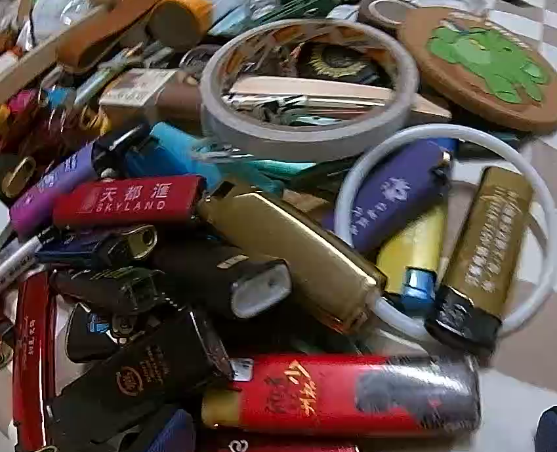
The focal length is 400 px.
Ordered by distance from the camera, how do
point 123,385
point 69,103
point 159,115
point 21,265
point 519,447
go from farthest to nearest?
1. point 69,103
2. point 159,115
3. point 21,265
4. point 123,385
5. point 519,447

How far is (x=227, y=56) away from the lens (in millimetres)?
170

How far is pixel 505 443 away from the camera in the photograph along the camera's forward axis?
0.306ft

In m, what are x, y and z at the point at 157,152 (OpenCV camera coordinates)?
(-0.055, -0.034, 0.176)

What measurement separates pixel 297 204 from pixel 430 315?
6.4cm

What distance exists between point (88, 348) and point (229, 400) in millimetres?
58

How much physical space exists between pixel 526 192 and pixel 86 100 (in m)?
0.261

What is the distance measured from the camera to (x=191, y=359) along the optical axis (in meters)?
0.106

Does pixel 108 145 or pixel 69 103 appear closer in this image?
pixel 108 145

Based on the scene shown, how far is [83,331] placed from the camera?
131 mm

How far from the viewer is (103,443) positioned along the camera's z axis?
0.119 meters

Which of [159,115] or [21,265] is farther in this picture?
[159,115]

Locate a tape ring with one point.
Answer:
(309, 94)

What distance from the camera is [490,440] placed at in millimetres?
95

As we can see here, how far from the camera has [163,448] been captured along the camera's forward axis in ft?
0.291

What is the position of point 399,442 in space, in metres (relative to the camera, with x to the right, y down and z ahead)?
(0.033, 0.063, 0.102)

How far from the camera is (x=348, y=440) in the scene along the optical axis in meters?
0.100

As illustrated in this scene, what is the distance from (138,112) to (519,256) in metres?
0.190
